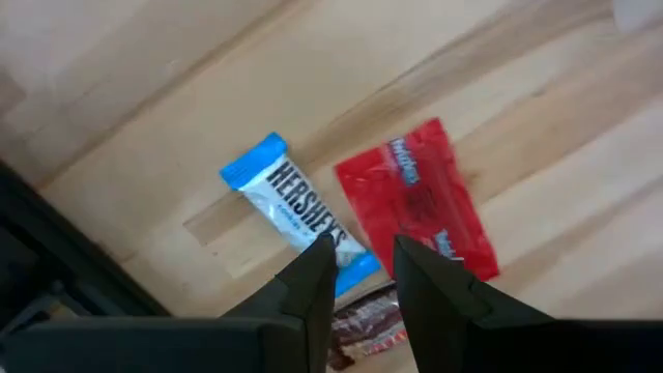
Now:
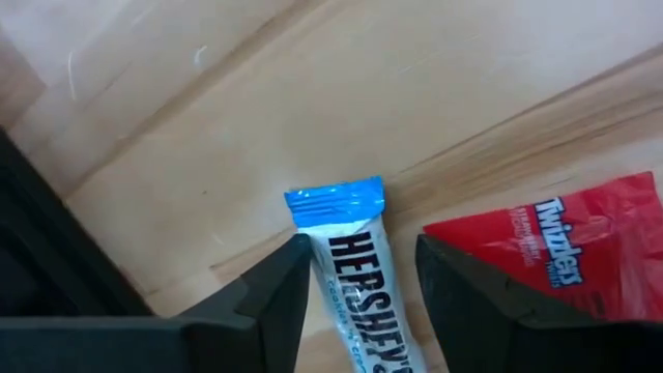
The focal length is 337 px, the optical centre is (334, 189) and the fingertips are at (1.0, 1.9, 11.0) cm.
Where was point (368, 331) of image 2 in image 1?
[313, 221]
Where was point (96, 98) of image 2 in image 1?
[76, 102]
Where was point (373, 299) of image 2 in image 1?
[308, 199]
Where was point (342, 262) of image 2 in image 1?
[281, 187]
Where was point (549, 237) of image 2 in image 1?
[400, 158]
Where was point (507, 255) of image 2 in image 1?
[381, 173]
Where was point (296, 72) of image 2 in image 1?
[241, 76]
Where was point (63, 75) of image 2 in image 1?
[44, 84]
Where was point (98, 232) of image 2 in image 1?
[76, 214]
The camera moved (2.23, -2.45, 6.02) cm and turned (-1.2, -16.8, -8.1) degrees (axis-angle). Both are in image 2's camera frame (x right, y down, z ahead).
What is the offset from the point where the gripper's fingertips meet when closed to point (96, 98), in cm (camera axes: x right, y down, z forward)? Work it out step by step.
Same point in image 1: (76, 102)
Lens distortion: small
Corrected for the turn = (76, 102) rotated by (1.2, 16.8, 8.1) degrees = (218, 84)
Parallax in x = 218 − 96 = 122 px
Pixels from centre = 218 − 334 = -116 px
Depth = (focal length × move right − pixels from centre × move ahead) ÷ parallax = (337 × 2.23 − (-116) × 6.02) ÷ 122 = (751.51 − (-698.32)) ÷ 122 = 1449.83 ÷ 122 = 11.9 cm
Right of the camera = (x − centre x) × depth ÷ focal length = (96 − 334) × 11.9 ÷ 337 = -8.4 cm
Down from the camera = (y − centre y) × depth ÷ focal length = (98 − 189) × 11.9 ÷ 337 = -3.2 cm
Offset = (right, down, depth) − fingertips = (-8.4, -3.2, 11.9) − (1.0, 1.9, 11.0) = (-9.4, -5.1, 0.9) cm
Would the fingertips close on that exact spot? no
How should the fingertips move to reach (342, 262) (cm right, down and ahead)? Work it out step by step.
Same point in image 1: (281, 187)
Lens distortion: small
Corrected for the turn = (281, 187) rotated by (1.2, 16.8, 8.1) degrees = (382, 180)
Parallax in y = 180 − 262 = -82 px
Pixels from centre = 180 − 189 = -9 px
Depth = (focal length × move down − pixels from centre × move ahead) ÷ parallax = (337 × (-2.45) − (-9) × 6.02) ÷ (-82) = (-825.65 − (-54.18)) ÷ (-82) = -771.47 ÷ (-82) = 9.4 cm
Right of the camera = (x − centre x) × depth ÷ focal length = (342 − 334) × 9.4 ÷ 337 = 0.2 cm
Down from the camera = (y − centre y) × depth ÷ focal length = (262 − 189) × 9.4 ÷ 337 = 2.0 cm
Offset = (right, down, depth) − fingertips = (0.2, 2.0, 9.4) − (1.0, 1.9, 11.0) = (-0.8, 0.1, -1.6) cm
Would the fingertips close on that exact spot? yes
